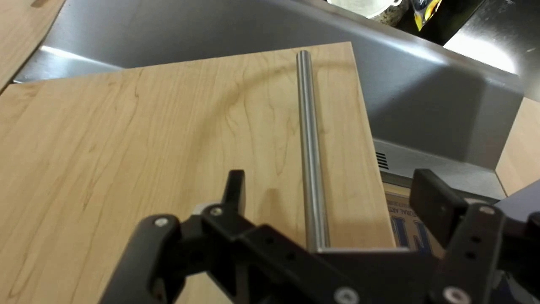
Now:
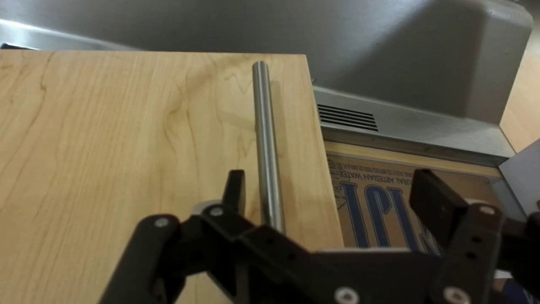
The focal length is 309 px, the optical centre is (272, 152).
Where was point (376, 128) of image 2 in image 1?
[387, 166]
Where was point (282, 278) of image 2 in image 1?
on the gripper
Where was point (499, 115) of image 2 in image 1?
[495, 162]
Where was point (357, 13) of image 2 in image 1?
[378, 76]
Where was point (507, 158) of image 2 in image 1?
[498, 200]
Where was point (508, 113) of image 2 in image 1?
[504, 159]
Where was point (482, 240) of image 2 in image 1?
on the gripper
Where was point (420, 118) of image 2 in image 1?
[425, 160]
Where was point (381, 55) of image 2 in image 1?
[395, 107]
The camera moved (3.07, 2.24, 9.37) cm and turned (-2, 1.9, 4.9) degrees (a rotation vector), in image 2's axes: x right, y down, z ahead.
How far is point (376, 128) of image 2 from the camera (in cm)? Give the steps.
Match in image 1: (387, 166)
Lens distortion: small
With the camera's turn undone = (387, 166) rotated by (2, -1.9, -4.9) degrees = (376, 146)
Disparity in y = 146 - 128 = 18 px
Pixels from centre = 146 - 152 = -6 px
Depth = (focal length * move down - pixels from centre * move ahead) / disparity = (309 * 2.24 - (-6) * 9.37) / 18 = (692.16 - (-56.22)) / 18 = 748.38 / 18 = 41.6 cm
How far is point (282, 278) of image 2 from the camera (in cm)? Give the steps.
Match in image 1: it moves with the camera, so can't triangulate
Depth ≈ 7.8 cm
